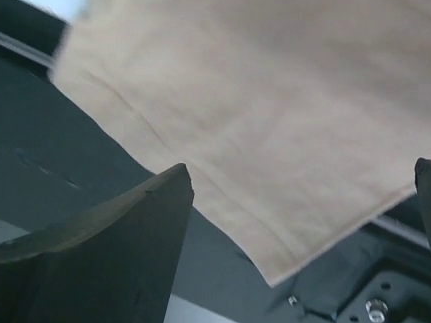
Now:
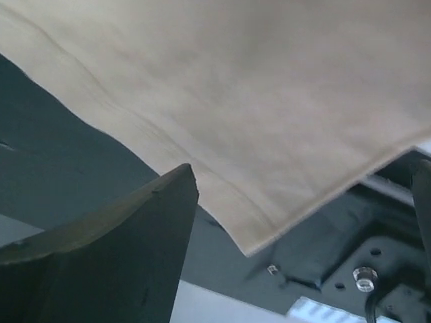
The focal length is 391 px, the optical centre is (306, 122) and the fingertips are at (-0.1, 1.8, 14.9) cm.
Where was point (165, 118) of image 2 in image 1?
[208, 163]
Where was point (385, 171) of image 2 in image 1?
[393, 212]
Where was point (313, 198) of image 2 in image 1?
[330, 234]
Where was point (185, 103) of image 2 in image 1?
[225, 151]
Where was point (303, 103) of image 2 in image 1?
[323, 153]
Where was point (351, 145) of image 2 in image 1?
[363, 189]
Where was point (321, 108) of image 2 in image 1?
[337, 158]
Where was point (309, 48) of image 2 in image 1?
[328, 109]
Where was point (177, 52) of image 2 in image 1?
[222, 111]
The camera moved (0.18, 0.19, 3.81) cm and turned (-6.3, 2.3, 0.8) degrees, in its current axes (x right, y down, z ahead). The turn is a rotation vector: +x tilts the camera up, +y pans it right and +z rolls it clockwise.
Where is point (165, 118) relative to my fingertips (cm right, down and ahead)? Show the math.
Same point in image 1: (208, 163)
Lens distortion: small
Without the rotation = (208, 163) rotated by (6.3, -2.3, -0.8) degrees = (192, 122)
Shift in x = 192 - 165 = 27 px
Pixels from centre = 192 - 306 = -114 px
Depth = (focal length × move right - pixels from centre × move ahead) / shift = (391 × 0.18 - (-114) × 3.81) / 27 = (70.38 - (-434.34)) / 27 = 504.72 / 27 = 18.7 cm
Right of the camera = (x - centre x) × depth / focal length = (165 - 306) × 18.7 / 391 = -6.7 cm
Down from the camera = (y - centre y) × depth / focal length = (118 - 122) × 18.7 / 391 = -0.2 cm
From the fingertips = (right, down, depth) - fingertips = (-6.7, -0.2, 18.7) - (-0.1, 1.8, 14.9) = (-6.6, -2.0, 3.8) cm
If I closed now, would that point be between the fingertips? no
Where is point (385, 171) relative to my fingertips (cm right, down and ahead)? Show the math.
Same point in image 1: (393, 212)
Lens distortion: small
Without the rotation = (393, 212) rotated by (6.3, -2.3, -0.8) degrees = (376, 166)
Shift in x = 376 - 385 = -9 px, too small to triangulate
Estimated depth ≈ 19.6 cm
Right of the camera = (x - centre x) × depth / focal length = (385 - 306) × 19.6 / 391 = 4.0 cm
Down from the camera = (y - centre y) × depth / focal length = (171 - 122) × 19.6 / 391 = 2.5 cm
From the fingertips = (right, down, depth) - fingertips = (4.0, 2.5, 19.6) - (-0.1, 1.8, 14.9) = (4.1, 0.7, 4.7) cm
If I closed now, would that point be between the fingertips? no
